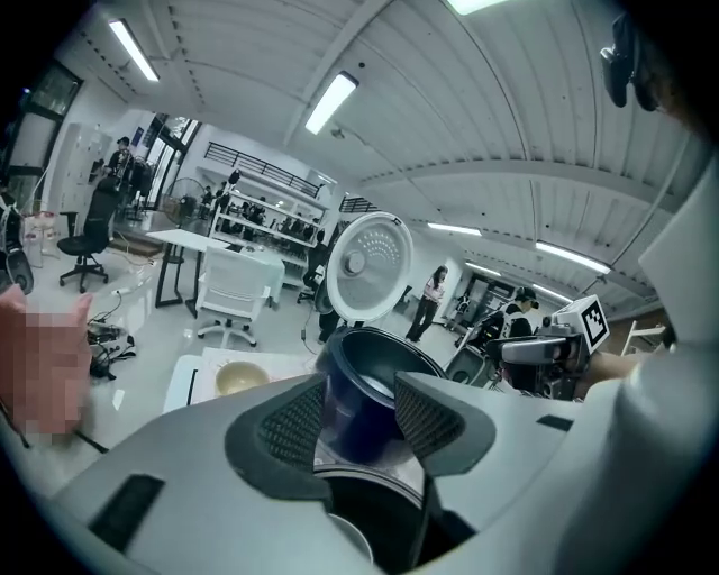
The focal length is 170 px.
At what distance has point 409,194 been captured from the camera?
3.152 meters

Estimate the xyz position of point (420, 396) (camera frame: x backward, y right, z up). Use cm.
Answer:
(-8.3, 3.5, -5.9)

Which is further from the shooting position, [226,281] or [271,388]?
[226,281]

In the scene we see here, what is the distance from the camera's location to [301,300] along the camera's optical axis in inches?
118.49

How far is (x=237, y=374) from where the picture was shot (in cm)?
31.9

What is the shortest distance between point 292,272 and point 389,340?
340.4 centimetres

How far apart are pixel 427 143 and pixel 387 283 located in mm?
2420

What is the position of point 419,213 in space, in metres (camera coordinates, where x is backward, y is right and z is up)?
(-3.849, 1.503, 1.910)

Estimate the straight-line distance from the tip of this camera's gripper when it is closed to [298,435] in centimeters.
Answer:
6.1

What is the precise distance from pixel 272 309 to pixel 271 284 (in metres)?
0.360

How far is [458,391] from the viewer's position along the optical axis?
0.074m

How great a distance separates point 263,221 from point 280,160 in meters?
1.491

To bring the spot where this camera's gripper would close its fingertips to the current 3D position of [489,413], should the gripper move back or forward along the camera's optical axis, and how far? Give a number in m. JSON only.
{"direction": "back", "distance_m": 0.060}

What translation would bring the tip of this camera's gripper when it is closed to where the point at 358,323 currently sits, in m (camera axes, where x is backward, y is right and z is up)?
(-0.317, -0.007, -0.030)

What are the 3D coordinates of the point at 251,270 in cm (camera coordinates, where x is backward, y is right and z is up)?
(-108.4, -75.6, 15.1)

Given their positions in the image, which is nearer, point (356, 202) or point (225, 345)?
point (225, 345)

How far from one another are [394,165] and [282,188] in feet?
6.793

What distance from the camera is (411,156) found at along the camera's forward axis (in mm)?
2122

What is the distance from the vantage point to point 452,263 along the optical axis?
426.3 cm

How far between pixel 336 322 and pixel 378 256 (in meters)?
1.785

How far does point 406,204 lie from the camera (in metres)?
3.676

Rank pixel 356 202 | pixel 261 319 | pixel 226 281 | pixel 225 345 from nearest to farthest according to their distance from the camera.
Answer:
pixel 226 281
pixel 225 345
pixel 261 319
pixel 356 202

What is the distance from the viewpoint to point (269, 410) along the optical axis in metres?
0.061

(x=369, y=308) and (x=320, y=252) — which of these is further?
(x=320, y=252)

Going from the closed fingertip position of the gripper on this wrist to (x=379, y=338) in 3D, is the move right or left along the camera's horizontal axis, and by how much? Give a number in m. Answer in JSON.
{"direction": "right", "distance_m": 0.045}

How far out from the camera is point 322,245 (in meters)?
3.136

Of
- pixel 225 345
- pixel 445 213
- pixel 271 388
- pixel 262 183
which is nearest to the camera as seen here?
pixel 271 388
